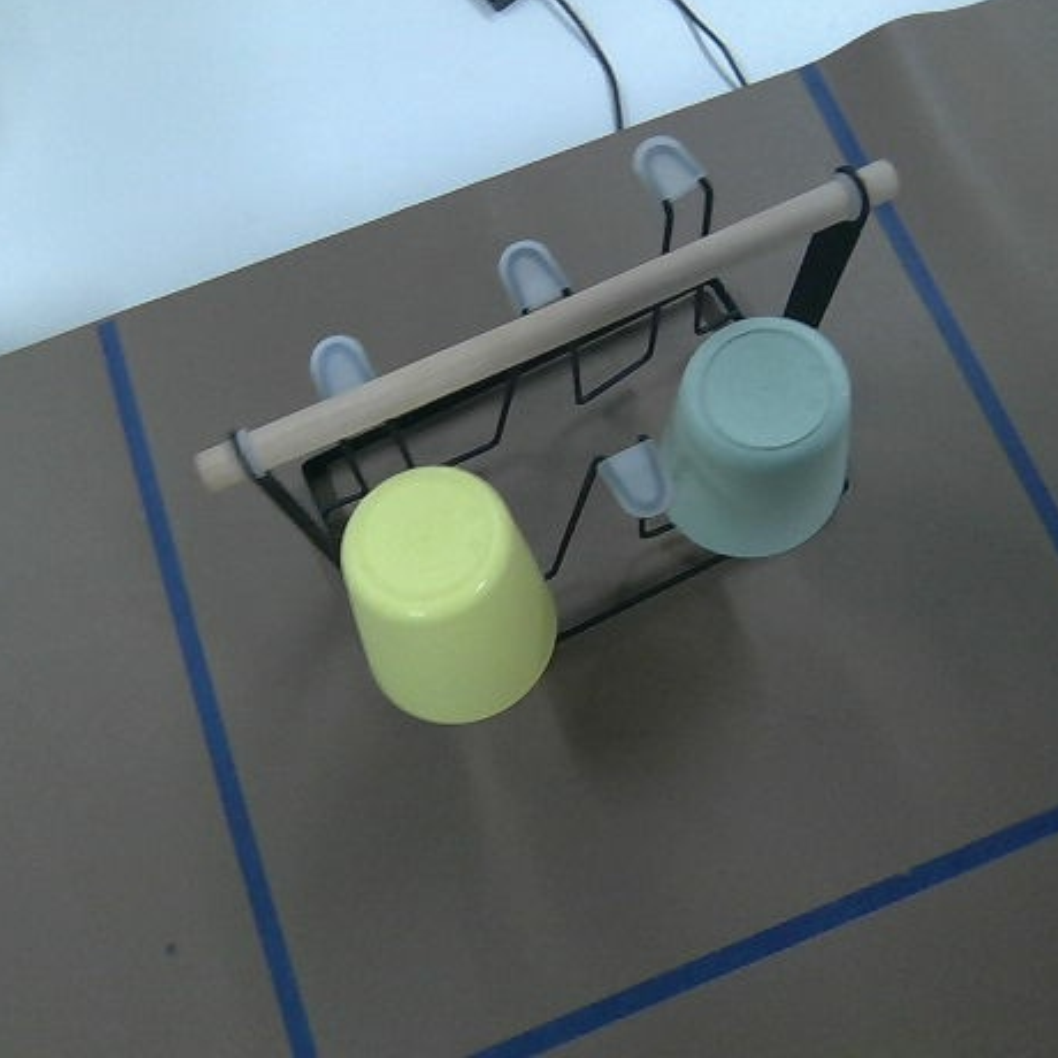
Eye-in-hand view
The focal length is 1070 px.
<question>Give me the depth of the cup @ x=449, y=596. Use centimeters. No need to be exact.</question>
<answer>35 centimeters</answer>
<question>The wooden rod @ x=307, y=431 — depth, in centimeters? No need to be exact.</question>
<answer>35 centimeters</answer>
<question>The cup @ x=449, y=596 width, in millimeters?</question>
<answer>66 millimeters</answer>
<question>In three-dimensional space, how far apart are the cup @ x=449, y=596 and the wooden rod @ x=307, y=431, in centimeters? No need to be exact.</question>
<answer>7 centimeters</answer>
